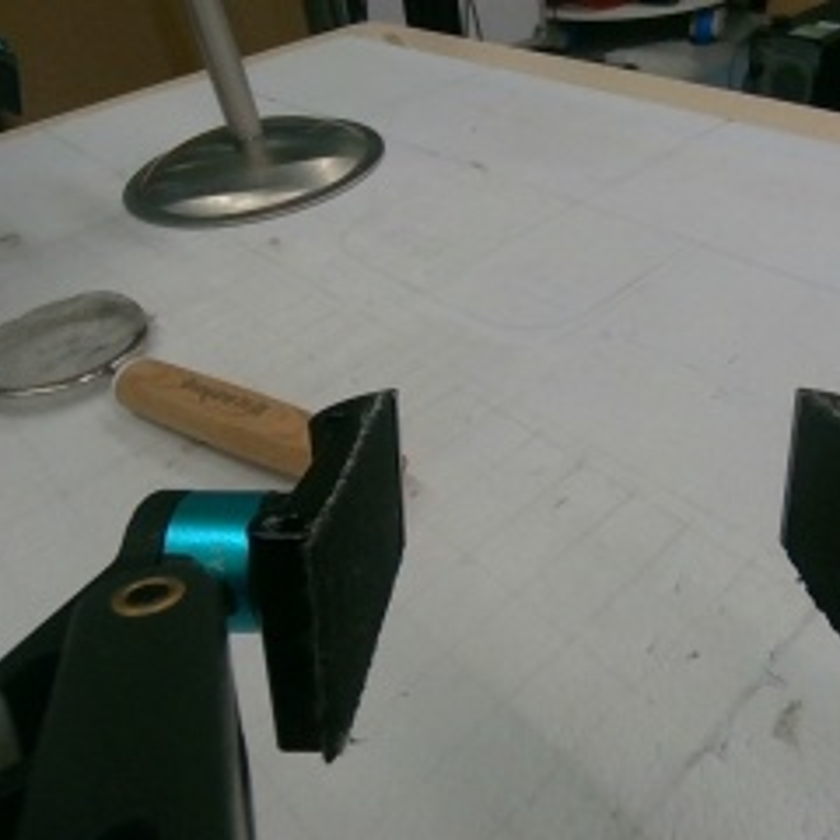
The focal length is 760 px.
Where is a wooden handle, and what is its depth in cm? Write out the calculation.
Location: (232, 418)
Edge pixels: (204, 444), (228, 382)
Size in pixels = √((228 - 204)² + (444 - 382)²) = 66 px
Actual size ≈ 2.1 cm
Distance from the camera = focal length × actual size / size in pixels = 760 × 2.1 / 66 = 24.2 cm
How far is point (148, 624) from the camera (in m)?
0.06
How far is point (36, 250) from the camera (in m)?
0.39
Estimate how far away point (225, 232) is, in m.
0.38
